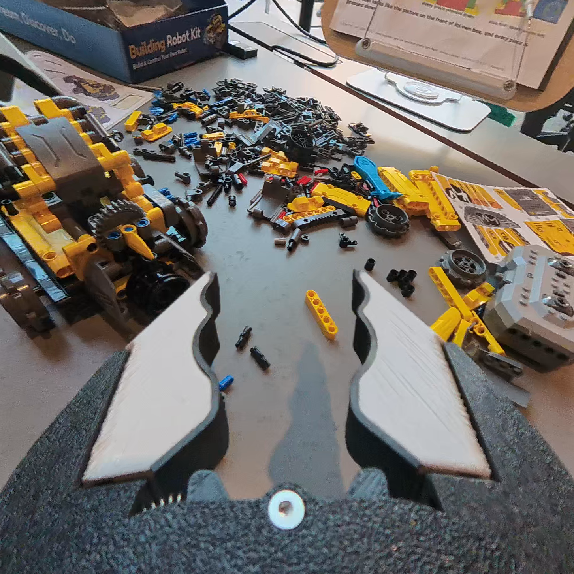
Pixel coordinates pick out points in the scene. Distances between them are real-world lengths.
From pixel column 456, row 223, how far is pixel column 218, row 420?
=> 0.301 meters
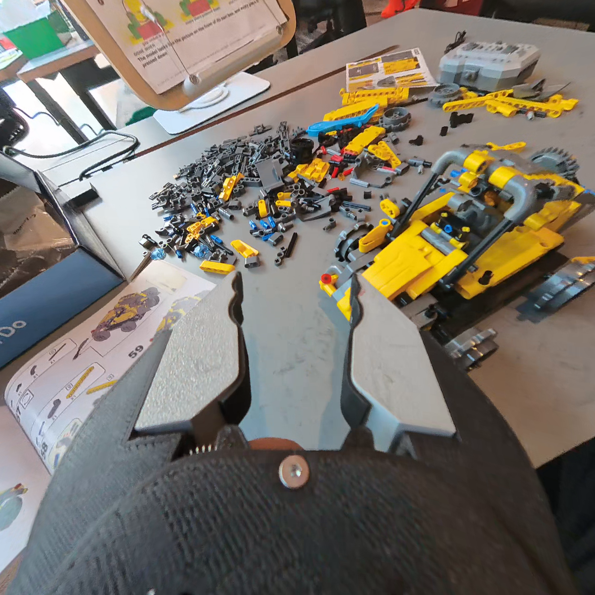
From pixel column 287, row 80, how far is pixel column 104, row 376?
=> 0.592 meters
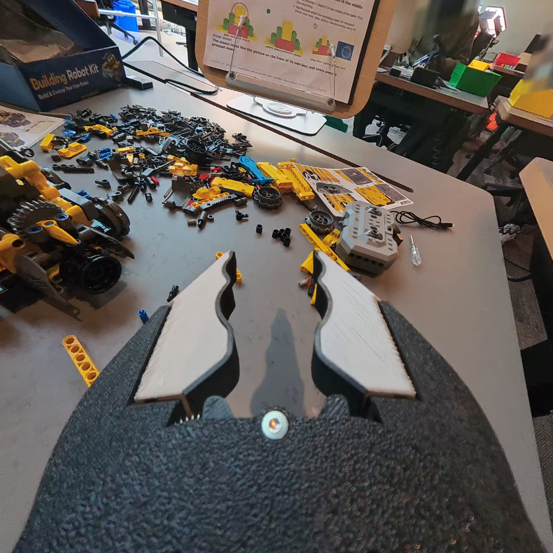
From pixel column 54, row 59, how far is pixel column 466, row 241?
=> 0.690 meters
